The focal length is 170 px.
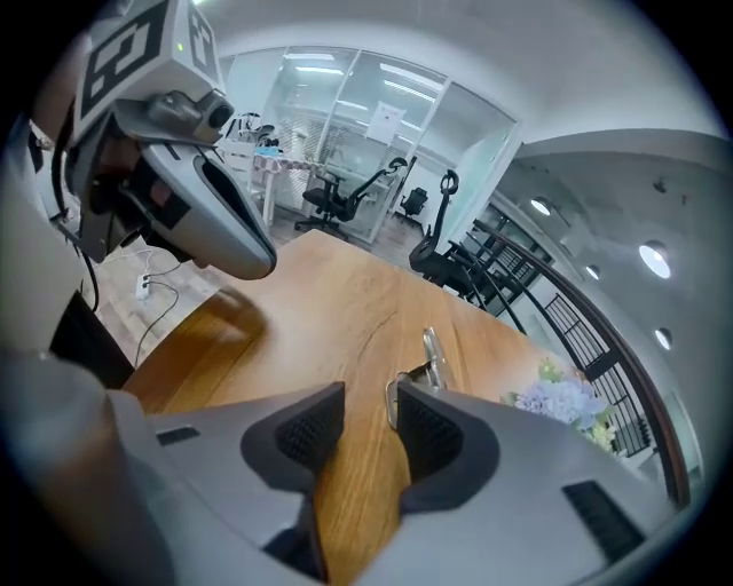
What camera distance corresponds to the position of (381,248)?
8.424 ft

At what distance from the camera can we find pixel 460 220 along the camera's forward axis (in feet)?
6.347

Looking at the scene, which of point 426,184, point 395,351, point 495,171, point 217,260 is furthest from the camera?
point 426,184

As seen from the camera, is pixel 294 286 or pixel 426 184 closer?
pixel 294 286

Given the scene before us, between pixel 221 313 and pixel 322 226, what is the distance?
2154 millimetres

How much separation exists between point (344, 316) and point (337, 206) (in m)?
1.845

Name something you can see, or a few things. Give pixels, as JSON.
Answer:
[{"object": "metal clip", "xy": [432, 357]}]

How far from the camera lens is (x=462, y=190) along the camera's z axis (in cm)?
213.4

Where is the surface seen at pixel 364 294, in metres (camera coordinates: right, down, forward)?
(-0.007, -0.003, 0.205)

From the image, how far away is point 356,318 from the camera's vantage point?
0.566 feet

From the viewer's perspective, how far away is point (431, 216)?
14.795 feet

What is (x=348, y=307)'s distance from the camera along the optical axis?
17.9cm

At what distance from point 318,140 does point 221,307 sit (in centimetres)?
255.8

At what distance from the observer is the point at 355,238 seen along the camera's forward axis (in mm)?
2492

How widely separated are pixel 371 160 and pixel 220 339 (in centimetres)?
239.0

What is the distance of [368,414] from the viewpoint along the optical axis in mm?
110

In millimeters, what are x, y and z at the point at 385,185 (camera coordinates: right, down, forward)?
(190, -1413, 1987)

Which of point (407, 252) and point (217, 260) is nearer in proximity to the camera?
point (217, 260)
